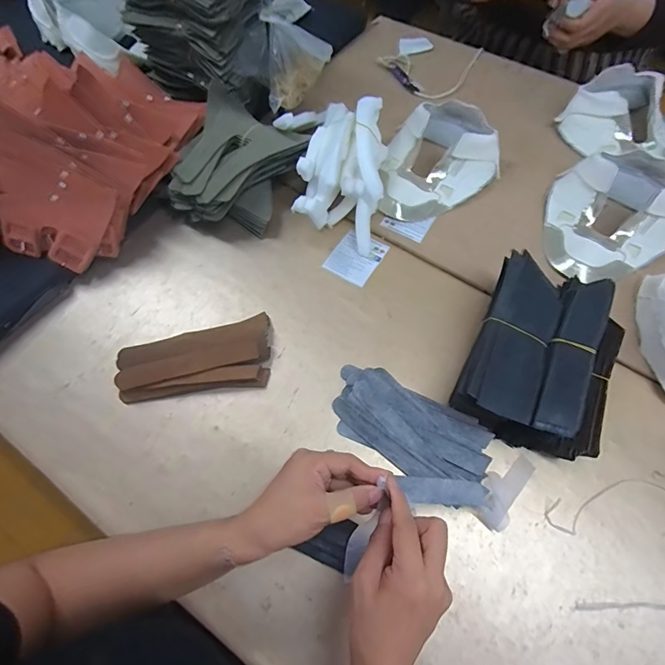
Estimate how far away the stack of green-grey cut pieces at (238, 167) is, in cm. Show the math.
Endpoints: (233, 94), (174, 209)
Actual span ≈ 20.0 cm
Apparent span = √((233 - 174)² + (209 - 94)²) = 129 px
Focal length ≈ 390 px
Distance = focal length · actual span / apparent span = 390 · 20.0 / 129 = 60.5 cm
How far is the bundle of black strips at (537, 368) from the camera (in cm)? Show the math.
Endpoints: (575, 278), (517, 446)
Actual span ≈ 21.3 cm
Apparent span = √((575 - 517)² + (446 - 278)²) = 178 px
Distance = focal length · actual span / apparent span = 390 · 21.3 / 178 = 46.7 cm
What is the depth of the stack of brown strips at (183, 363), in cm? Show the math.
Endpoints: (115, 364), (272, 344)
Actual span ≈ 20.6 cm
Apparent span = √((272 - 115)² + (364 - 344)²) = 158 px
Distance = focal length · actual span / apparent span = 390 · 20.6 / 158 = 50.8 cm
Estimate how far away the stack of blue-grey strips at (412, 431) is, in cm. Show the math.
Endpoints: (340, 392), (485, 473)
Actual span ≈ 20.2 cm
Apparent span = √((485 - 340)² + (473 - 392)²) = 166 px
Distance = focal length · actual span / apparent span = 390 · 20.2 / 166 = 47.5 cm
